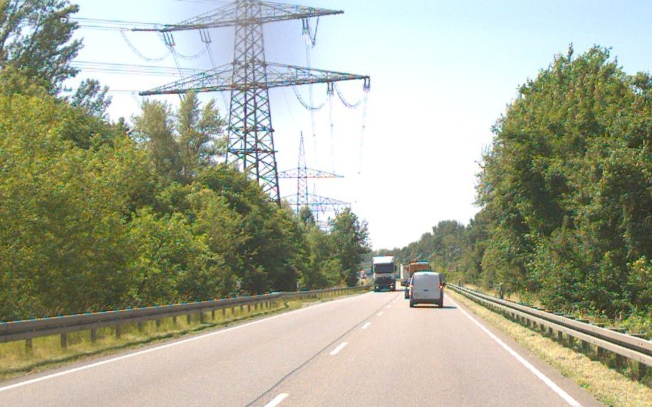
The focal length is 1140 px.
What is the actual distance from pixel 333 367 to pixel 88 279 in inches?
776

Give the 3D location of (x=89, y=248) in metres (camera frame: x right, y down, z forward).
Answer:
(-7.38, 1.39, 36.79)

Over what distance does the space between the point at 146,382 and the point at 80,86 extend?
4763 cm

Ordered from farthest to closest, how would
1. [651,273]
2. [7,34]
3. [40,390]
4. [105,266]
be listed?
[7,34], [105,266], [651,273], [40,390]

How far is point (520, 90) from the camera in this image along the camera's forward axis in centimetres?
6892

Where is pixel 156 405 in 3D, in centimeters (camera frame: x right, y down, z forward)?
(-200, 230, 1374)

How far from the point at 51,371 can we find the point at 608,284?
1085 inches

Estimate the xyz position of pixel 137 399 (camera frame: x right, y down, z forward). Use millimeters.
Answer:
(-2305, 2318, 14282)

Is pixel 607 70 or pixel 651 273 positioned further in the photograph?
pixel 607 70

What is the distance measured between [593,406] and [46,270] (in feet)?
76.9

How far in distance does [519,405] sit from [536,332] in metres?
15.4

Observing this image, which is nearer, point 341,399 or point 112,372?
point 341,399

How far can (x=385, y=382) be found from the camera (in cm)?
1646

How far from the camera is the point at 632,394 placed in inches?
542

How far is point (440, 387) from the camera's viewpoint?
51.3 ft

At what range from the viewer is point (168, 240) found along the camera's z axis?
148 ft

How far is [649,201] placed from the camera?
36561 millimetres

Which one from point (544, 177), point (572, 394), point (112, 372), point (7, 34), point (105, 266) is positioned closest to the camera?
point (572, 394)

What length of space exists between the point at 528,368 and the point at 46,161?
17.5 meters

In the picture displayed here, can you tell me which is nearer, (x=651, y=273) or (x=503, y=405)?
(x=503, y=405)

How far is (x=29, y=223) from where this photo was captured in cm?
3285

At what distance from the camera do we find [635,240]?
117 feet

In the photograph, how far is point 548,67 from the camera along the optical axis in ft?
227
